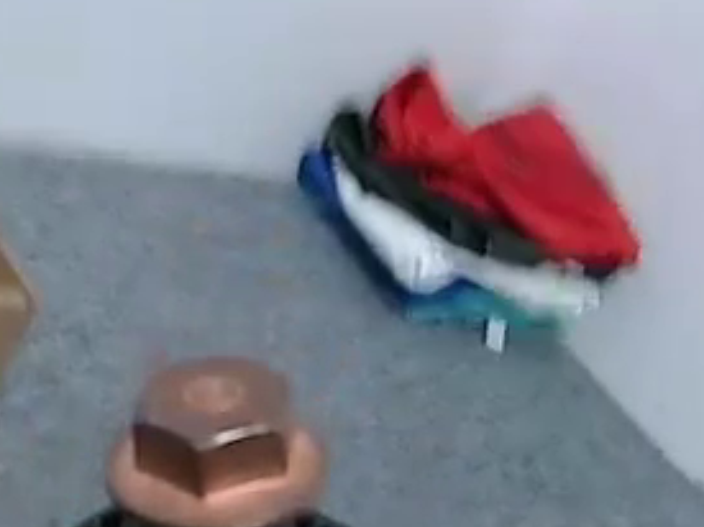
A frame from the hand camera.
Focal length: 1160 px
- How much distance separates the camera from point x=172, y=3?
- 63.5 cm
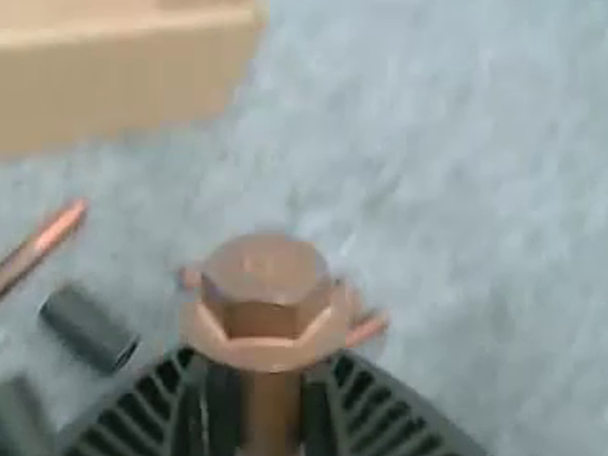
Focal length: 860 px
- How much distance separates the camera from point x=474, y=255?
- 36.0 cm
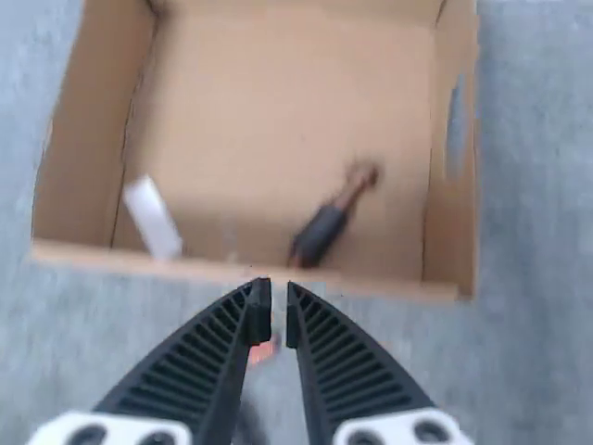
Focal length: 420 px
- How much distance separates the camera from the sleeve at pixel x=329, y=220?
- 22.9 cm
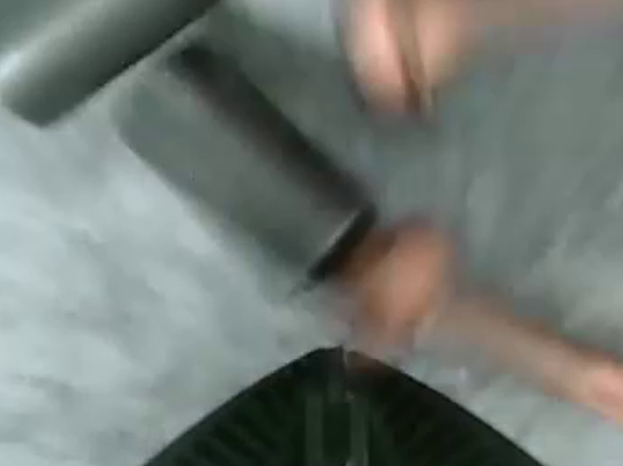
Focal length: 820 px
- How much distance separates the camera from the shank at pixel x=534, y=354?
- 12.1 cm
